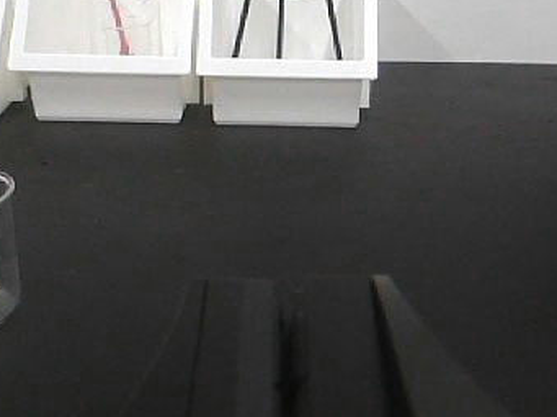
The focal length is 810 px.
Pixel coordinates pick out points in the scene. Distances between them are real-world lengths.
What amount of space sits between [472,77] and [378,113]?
166 millimetres

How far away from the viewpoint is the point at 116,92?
695mm

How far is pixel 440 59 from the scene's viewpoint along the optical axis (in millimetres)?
904

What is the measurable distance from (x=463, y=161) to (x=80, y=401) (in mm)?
379

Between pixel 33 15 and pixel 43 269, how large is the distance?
291mm

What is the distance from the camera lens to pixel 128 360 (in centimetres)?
42.2

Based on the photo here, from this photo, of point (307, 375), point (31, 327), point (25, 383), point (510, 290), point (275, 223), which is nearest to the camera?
point (307, 375)

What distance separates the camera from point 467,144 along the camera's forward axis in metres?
0.683

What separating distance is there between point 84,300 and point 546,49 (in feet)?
2.098

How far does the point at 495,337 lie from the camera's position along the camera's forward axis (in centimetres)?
44.2

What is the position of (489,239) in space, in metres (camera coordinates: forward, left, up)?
(0.538, -0.139, -0.020)

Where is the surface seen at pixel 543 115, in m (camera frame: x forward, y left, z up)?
(0.750, -0.248, 0.087)

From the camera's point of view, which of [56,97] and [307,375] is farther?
[56,97]

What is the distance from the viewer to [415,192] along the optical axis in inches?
23.67

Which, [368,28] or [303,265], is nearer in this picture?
[303,265]

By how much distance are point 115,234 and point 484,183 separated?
10.93 inches

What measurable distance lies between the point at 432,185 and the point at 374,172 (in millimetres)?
46

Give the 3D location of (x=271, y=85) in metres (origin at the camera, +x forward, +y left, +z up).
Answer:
(0.687, 0.006, 0.105)

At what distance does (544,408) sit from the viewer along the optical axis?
0.394m

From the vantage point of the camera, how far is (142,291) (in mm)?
477

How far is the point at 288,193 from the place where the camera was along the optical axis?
0.595 metres

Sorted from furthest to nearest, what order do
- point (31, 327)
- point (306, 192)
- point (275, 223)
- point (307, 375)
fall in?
point (306, 192) > point (275, 223) > point (31, 327) > point (307, 375)

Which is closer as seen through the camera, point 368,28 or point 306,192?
point 306,192
